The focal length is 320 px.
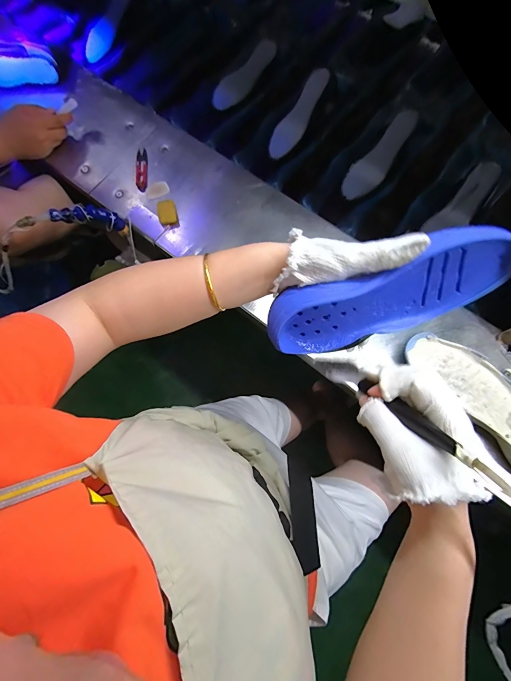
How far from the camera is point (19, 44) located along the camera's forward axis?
0.69 m

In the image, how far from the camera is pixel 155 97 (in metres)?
0.82

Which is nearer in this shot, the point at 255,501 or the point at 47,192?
the point at 255,501

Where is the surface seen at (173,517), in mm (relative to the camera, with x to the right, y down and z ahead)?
(-50, 108, 193)

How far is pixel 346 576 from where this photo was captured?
0.52m

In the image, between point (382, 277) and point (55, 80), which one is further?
point (55, 80)

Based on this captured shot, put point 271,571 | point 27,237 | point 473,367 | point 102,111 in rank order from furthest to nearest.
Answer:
point 102,111
point 27,237
point 473,367
point 271,571

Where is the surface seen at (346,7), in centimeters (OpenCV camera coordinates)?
(25.3, -92.8, 88.2)

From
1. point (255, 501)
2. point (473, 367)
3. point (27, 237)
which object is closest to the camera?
point (255, 501)

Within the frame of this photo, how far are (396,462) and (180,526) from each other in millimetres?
161

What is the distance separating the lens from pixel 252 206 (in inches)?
25.17

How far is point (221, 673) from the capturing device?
165 mm

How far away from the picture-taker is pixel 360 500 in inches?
23.44

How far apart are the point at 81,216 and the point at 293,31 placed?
792mm

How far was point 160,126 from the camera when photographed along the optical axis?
70.6cm

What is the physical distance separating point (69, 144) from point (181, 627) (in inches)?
35.03

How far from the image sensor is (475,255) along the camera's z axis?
0.28m

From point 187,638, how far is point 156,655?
0.052 ft

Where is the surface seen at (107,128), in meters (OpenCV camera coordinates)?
(-0.332, -0.474, 0.710)

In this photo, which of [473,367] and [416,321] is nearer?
[416,321]

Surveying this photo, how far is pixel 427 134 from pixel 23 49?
0.91 meters

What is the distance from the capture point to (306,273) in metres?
0.29

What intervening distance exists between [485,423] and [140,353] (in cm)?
114.9
